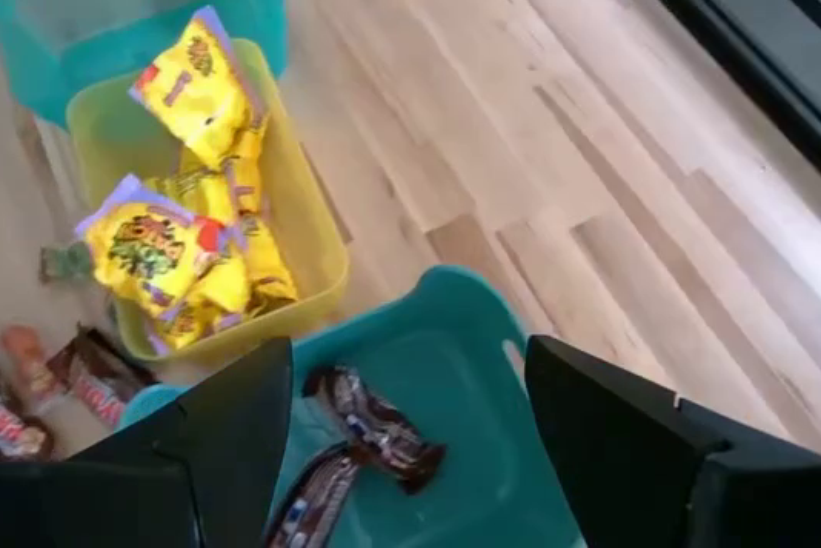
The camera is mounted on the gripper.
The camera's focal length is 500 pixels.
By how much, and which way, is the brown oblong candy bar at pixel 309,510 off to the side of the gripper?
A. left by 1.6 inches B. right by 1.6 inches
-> A.
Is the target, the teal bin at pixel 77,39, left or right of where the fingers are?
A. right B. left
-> B.
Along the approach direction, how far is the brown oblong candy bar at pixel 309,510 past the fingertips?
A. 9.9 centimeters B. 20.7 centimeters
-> A.
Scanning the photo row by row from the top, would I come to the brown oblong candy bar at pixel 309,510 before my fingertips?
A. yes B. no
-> B.
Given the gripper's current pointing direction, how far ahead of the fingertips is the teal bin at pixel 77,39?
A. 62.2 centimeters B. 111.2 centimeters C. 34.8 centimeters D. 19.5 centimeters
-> C.
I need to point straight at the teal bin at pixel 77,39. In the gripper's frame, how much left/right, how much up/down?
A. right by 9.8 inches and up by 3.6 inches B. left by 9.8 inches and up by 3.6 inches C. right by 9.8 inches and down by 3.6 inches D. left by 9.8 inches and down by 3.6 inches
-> B.
